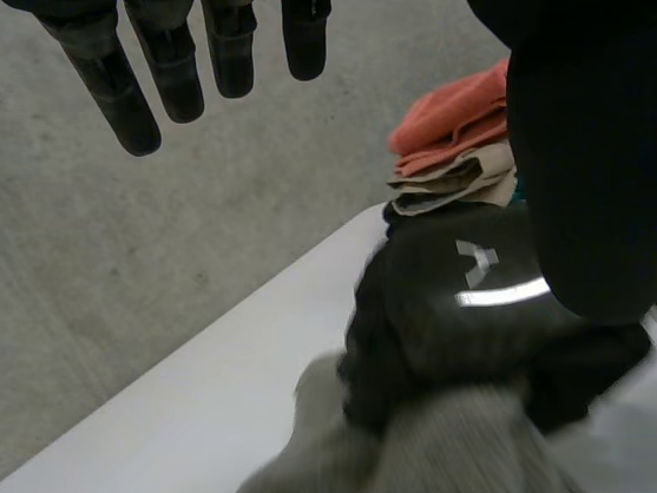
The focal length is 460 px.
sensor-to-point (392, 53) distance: 113.2cm
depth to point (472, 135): 57.9cm
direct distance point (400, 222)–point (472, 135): 15.9cm
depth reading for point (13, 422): 56.2cm
